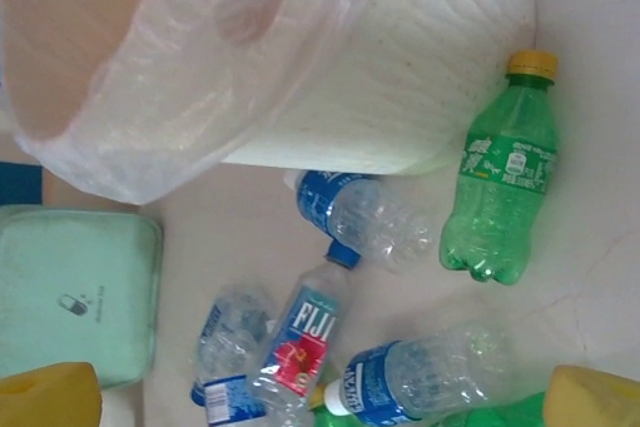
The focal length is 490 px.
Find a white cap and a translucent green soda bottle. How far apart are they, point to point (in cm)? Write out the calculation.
White cap: at (333, 401), depth ≈ 42.8 cm
Translucent green soda bottle: at (511, 143), depth ≈ 32.0 cm
Gap across the image ≈ 23.8 cm
Depth gap = 42.8 - 32.0 = 10.8 cm
Straight-line distance = sqrt(gap across the image^2 + depth gap^2) = sqrt(23.8^2 + 10.8^2) = 26.1 cm
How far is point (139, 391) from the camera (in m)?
0.837
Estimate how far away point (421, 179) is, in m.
0.430
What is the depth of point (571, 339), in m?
0.337
